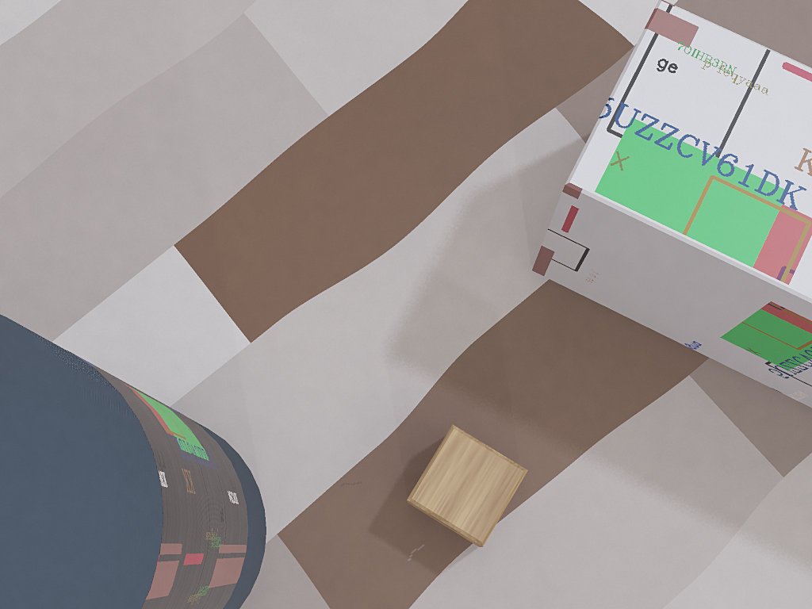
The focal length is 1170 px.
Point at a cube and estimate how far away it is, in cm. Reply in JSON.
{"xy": [467, 486], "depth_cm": 34.7}
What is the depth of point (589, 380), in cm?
37.9
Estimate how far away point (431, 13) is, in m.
0.41
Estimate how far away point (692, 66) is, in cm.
30.0
